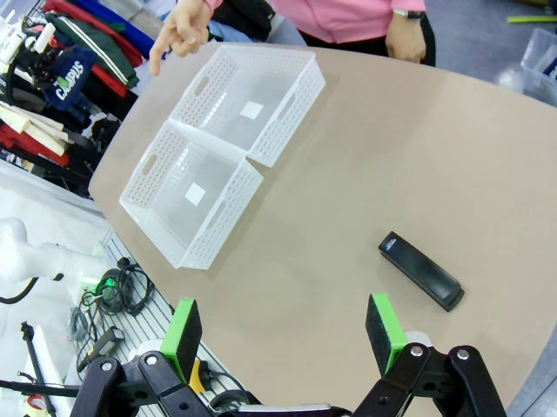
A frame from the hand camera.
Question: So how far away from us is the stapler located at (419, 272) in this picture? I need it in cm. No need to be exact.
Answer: 34 centimetres

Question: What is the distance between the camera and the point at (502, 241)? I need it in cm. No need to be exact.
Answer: 32 centimetres

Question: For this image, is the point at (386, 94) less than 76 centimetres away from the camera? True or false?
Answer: true

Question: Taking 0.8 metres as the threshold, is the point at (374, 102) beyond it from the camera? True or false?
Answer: false

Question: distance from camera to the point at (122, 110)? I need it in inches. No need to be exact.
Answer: 71 inches

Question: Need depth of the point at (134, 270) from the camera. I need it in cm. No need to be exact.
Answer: 85 centimetres

